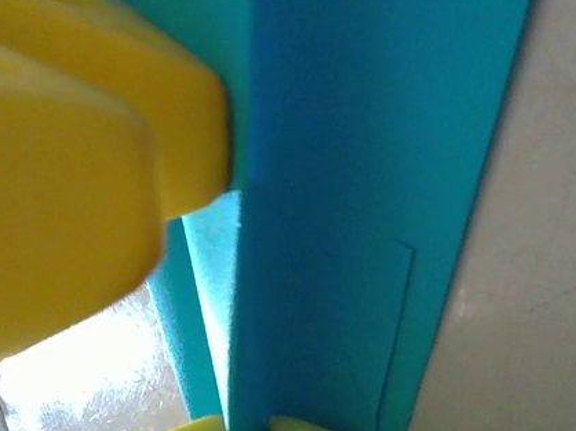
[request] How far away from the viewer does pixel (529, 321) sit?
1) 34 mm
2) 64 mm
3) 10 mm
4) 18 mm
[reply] 2
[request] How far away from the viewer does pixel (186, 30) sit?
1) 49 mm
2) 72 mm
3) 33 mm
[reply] 2
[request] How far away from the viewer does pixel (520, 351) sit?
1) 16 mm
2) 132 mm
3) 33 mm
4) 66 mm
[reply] 4
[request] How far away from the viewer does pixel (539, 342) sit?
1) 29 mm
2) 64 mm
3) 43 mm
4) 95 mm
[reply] 2
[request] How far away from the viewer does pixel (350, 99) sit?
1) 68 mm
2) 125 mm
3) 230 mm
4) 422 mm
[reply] 1
